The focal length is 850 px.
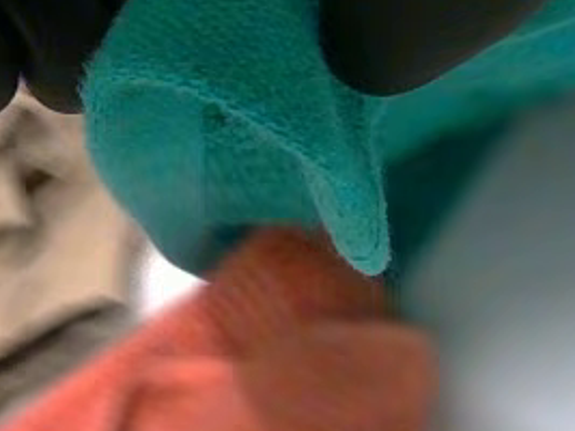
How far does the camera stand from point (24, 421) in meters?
0.399

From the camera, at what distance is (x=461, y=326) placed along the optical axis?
31.3 cm

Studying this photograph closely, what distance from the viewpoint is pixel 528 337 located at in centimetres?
29.8

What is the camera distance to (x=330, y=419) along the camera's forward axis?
0.963 feet

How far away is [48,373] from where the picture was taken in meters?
0.420

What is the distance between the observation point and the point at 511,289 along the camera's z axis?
0.312 meters

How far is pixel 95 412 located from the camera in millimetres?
364

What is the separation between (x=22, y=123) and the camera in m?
0.510

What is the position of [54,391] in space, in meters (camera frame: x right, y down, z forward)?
(-0.112, 0.084, 0.404)

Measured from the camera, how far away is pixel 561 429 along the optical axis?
0.898 ft

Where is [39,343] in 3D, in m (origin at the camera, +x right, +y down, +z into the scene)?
(-0.125, 0.065, 0.423)
